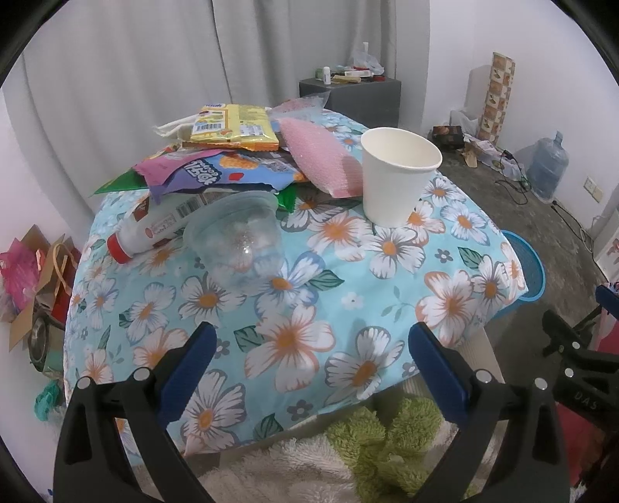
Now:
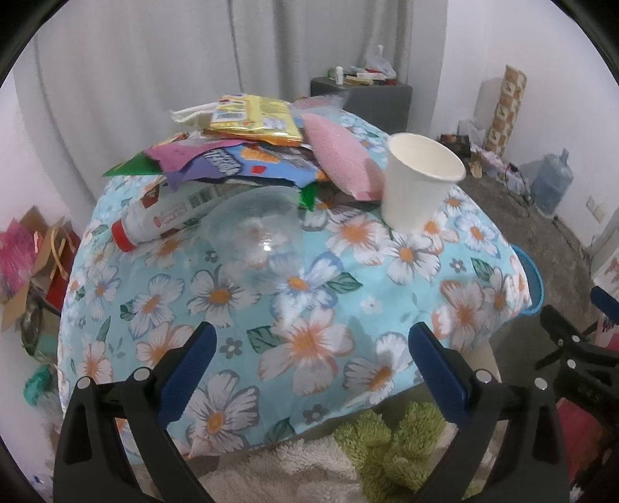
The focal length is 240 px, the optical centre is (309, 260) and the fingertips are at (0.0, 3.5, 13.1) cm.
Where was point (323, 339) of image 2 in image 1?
[305, 336]
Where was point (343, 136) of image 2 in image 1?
[320, 137]
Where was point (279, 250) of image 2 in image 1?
[262, 252]
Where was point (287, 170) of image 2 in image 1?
[264, 175]
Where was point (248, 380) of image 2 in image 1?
[234, 378]
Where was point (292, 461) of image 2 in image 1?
[284, 460]
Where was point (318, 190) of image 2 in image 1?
[299, 191]
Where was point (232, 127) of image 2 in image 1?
[211, 138]
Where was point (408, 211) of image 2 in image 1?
[389, 205]
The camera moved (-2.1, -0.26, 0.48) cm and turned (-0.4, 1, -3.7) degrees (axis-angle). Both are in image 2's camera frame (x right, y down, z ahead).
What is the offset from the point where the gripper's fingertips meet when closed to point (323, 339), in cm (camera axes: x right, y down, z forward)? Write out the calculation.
In image 1: (305, 336)
Lens distortion: small
With the camera's turn undone = (305, 336) rotated by (0.4, -1, 3.7) degrees = (296, 334)
Shift in x = 296 - 323 = -27 px
Pixels from centre = 296 - 309 = -13 px
Depth = (focal length × move right - pixels from centre × move ahead) / shift = (240 × (-2.1) - (-13) × 0.48) / (-27) = (-504 - (-6.24)) / (-27) = -497.76 / (-27) = 18.4 cm
Right of the camera ≈ 1.1 cm
Down from the camera ≈ 6.3 cm
Offset = (right, down, depth) - fingertips = (1.1, 6.3, 18.4) - (0.0, 3.5, 13.1) = (1.1, 2.8, 5.3) cm
Between the fingers? no
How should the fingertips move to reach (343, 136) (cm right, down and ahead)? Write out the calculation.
In image 1: (320, 137)
Lens distortion: too large to triangulate
Depth by eye ≈ 26.3 cm
Right of the camera ≈ 4.2 cm
Down from the camera ≈ -15.1 cm
Offset = (right, down, depth) - fingertips = (4.2, -15.1, 26.3) - (0.0, 3.5, 13.1) = (4.2, -18.6, 13.2) cm
Between the fingers? no
